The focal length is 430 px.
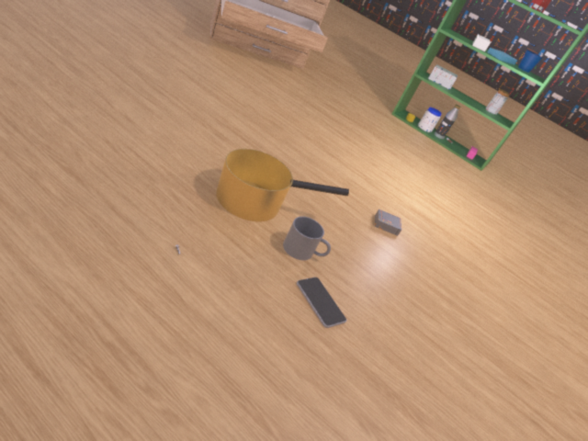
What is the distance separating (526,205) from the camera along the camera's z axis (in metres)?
2.07

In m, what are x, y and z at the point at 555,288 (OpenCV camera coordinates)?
(0.939, 0.243, 1.556)

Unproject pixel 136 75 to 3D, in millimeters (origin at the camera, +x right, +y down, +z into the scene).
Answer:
(-596, -547, 1639)

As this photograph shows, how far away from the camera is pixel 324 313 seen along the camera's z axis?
1.04 m

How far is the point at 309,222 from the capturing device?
1198 mm

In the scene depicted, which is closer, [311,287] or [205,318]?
[205,318]

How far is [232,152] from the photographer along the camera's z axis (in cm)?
124.8

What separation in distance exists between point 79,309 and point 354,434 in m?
0.58

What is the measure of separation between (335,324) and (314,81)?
1.64 meters

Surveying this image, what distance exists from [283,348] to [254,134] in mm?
921

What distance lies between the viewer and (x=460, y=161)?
7.221ft

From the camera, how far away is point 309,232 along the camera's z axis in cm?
121.5

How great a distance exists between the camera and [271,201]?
1.19m

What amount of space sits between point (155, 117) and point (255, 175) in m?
0.42

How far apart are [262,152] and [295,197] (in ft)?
0.61

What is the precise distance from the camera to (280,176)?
4.307 ft

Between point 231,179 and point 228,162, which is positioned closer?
point 231,179

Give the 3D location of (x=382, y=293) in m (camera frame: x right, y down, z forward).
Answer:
(0.243, 0.200, 1.187)

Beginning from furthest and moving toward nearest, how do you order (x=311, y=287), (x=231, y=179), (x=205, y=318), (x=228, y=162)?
1. (x=228, y=162)
2. (x=231, y=179)
3. (x=311, y=287)
4. (x=205, y=318)

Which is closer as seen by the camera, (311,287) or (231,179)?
(311,287)

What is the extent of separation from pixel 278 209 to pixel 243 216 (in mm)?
116

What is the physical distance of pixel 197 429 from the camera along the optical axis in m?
0.74

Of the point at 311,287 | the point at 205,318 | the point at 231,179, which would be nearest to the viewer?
the point at 205,318
